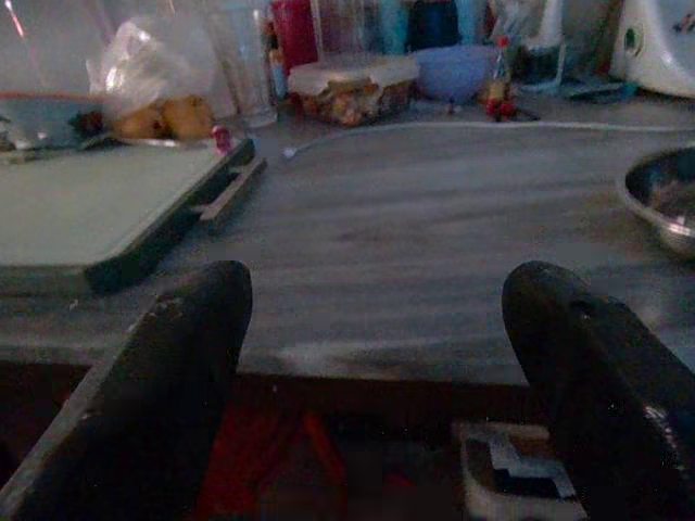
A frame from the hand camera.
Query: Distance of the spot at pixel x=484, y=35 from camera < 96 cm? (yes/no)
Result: yes
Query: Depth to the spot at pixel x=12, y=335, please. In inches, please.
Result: Depth: 9.6 in.
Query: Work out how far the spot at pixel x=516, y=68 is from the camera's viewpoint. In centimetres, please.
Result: I'd say 62.3 cm.
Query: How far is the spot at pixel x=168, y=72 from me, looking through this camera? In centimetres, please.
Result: I'd say 48.4 cm.
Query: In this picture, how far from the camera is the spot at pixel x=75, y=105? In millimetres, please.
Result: Roughly 476 mm.
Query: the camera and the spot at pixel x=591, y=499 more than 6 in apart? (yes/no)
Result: no
